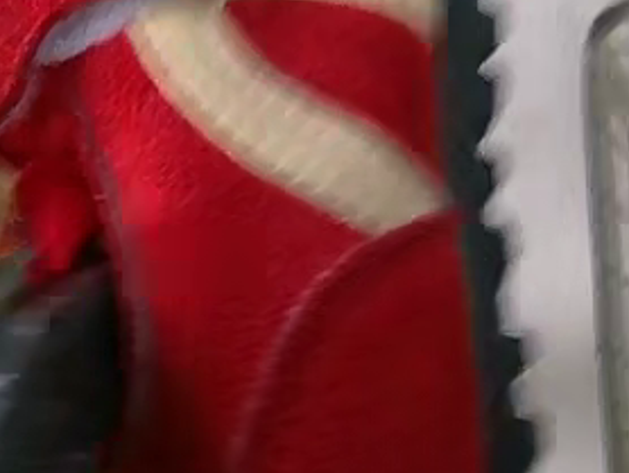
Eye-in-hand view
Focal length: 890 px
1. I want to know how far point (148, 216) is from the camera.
Along the camera's viewing axis, point (148, 216) is 90 millimeters out.
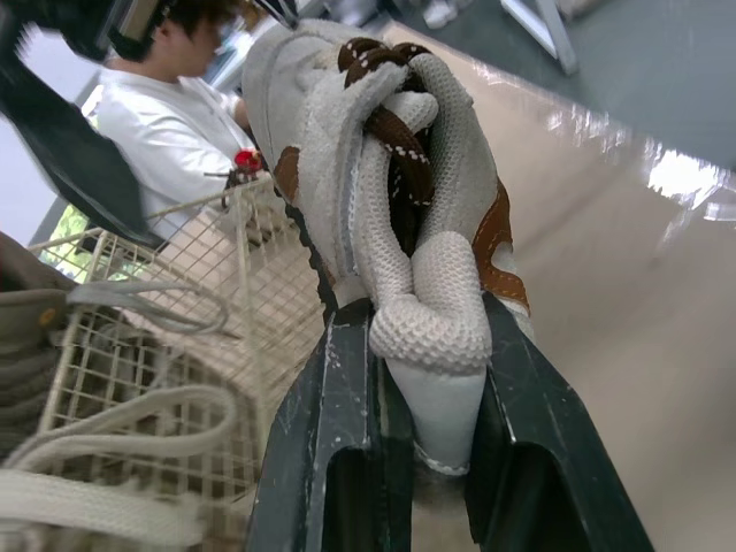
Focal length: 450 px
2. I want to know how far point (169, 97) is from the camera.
Along the camera's viewing axis, point (169, 97) is 892 millimeters out.
